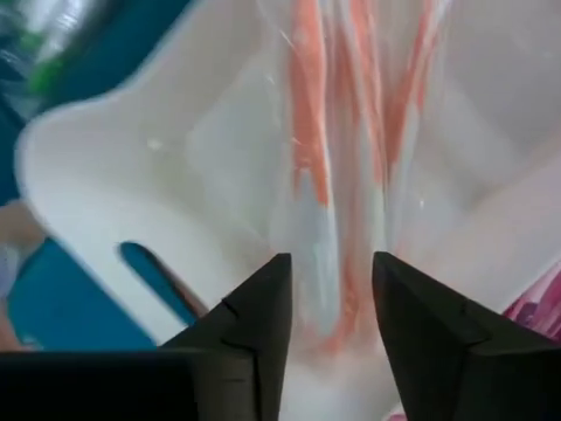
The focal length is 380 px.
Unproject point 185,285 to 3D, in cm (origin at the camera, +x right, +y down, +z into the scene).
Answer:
(-4.9, 3.9, 20.0)

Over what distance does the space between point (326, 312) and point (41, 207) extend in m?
0.099

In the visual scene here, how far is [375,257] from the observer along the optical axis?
0.104m

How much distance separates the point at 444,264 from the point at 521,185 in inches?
1.84

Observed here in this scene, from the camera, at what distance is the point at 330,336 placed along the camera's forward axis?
136 millimetres

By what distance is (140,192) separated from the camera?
0.171 meters

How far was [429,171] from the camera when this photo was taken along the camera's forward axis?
0.549ft

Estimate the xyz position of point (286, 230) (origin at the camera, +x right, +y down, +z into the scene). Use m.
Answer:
(0.003, 0.010, 0.184)

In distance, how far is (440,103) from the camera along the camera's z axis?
0.539ft

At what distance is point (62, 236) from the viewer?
123 mm

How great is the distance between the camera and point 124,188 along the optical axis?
0.520ft

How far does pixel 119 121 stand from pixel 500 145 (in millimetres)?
157

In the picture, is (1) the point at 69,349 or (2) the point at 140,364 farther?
(1) the point at 69,349

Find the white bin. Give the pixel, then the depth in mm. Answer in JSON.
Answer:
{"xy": [108, 176], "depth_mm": 148}

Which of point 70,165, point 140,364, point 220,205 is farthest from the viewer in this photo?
point 220,205

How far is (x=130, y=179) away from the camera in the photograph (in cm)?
16.3

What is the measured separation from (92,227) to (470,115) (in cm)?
15.7

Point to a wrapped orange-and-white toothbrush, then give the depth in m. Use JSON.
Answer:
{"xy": [333, 306], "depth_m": 0.134}

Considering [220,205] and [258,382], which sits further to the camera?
[220,205]
